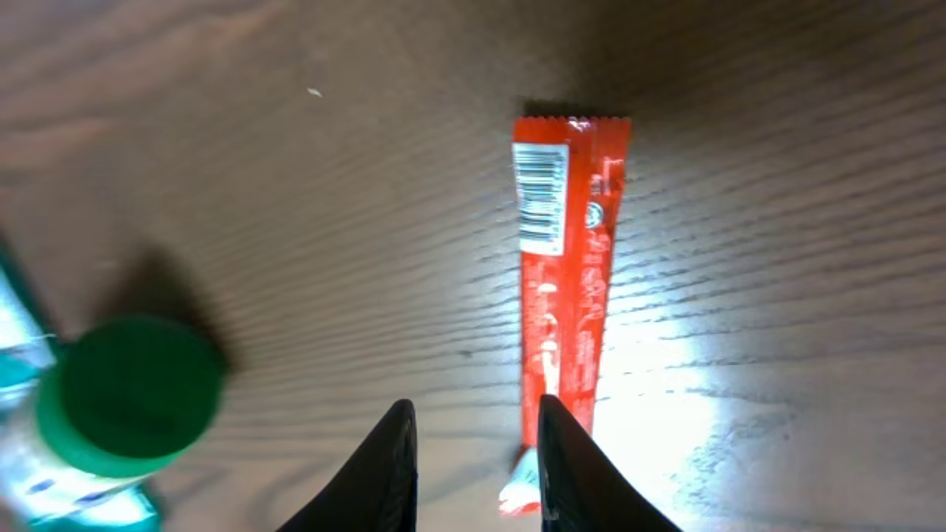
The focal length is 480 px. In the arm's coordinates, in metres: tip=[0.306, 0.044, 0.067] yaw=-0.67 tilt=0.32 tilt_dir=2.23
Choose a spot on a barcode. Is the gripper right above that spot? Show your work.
Barcode: pixel (540, 160)
Going straight down, the gripper lands at: (533, 301)
Offset right in the image ≈ 0.000 m
Offset up in the image ≈ 0.045 m
Image right, in the arm's axes = (cos(yaw), sin(yaw)) = (cos(-0.67), sin(-0.67)) = (0.784, -0.621)
Image up, in the arm's axes = (-sin(yaw), cos(yaw)) = (0.621, 0.784)
Move = offset right × image right + offset up × image up = 0.000 × (0.784, -0.621) + 0.045 × (0.621, 0.784) = (0.028, 0.035) m
Target = tip + move = (0.306, 0.044) + (0.028, 0.035) = (0.334, 0.079) m
Distance to move = √(0.028² + 0.035²) = 0.045 m
Lined up (within 0.02 m)? 0.045 ≥ 0.02, so no
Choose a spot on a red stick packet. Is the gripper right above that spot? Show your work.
Red stick packet: pixel (569, 149)
Going straight down, the gripper lands at: (533, 301)
Offset right in the image ≈ 0.008 m
Offset up in the image ≈ 0.048 m
Image right, in the arm's axes = (cos(yaw), sin(yaw)) = (cos(-0.67), sin(-0.67)) = (0.784, -0.621)
Image up, in the arm's axes = (-sin(yaw), cos(yaw)) = (0.621, 0.784)
Move = offset right × image right + offset up × image up = 0.008 × (0.784, -0.621) + 0.048 × (0.621, 0.784) = (0.036, 0.033) m
Target = tip + move = (0.306, 0.044) + (0.036, 0.033) = (0.342, 0.077) m
Distance to move = √(0.036² + 0.033²) = 0.049 m
Lined up (within 0.02 m)? 0.049 ≥ 0.02, so no
